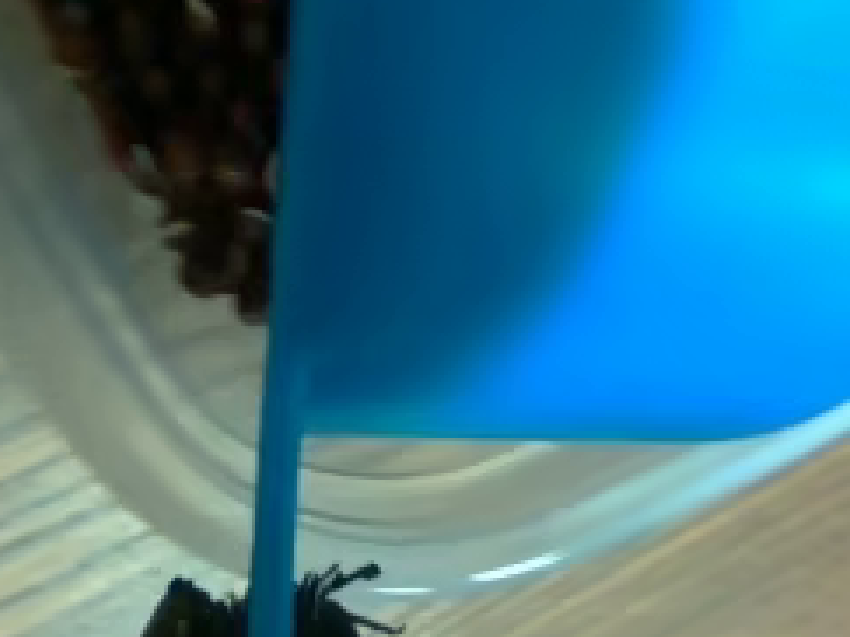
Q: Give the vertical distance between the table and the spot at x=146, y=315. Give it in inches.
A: about 0.0 in
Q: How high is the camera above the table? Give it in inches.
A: about 6.2 in
